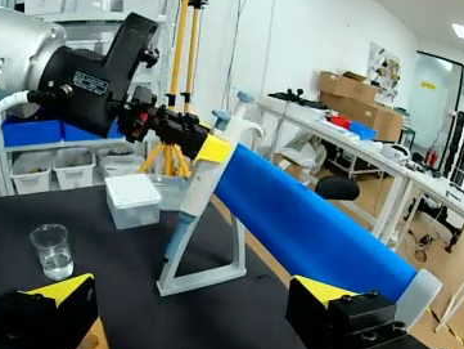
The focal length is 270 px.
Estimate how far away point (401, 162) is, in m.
1.32
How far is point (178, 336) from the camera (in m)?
0.35
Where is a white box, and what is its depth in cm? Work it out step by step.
Location: (133, 197)
Opposite edges: (109, 204), (160, 197)
Apparent size = sqrt((160 - 109)^2 + (204 - 197)^2) = 51 px
Physical size: about 11.1 cm
Distance = focal length * physical size / apparent size = 270 * 11.1 / 51 = 58.8 cm
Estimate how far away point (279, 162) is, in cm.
222.9
